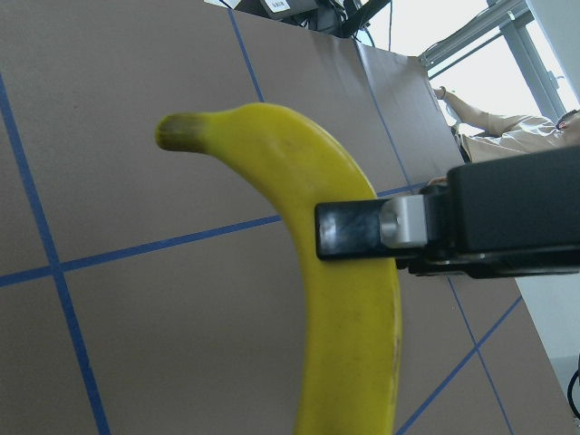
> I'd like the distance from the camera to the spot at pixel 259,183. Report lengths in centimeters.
16.9
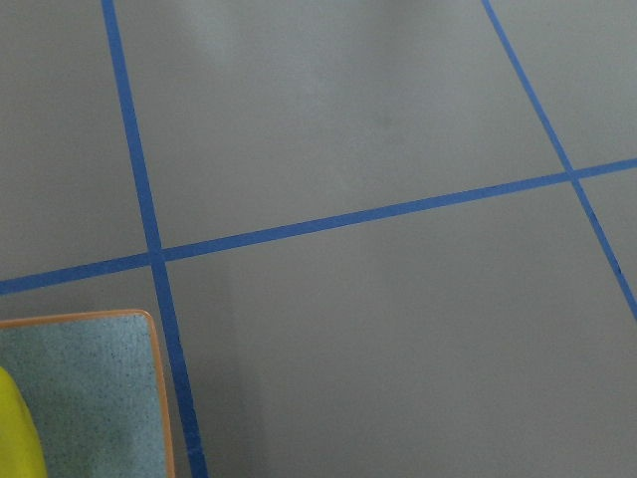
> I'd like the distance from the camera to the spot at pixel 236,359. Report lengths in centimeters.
33.6
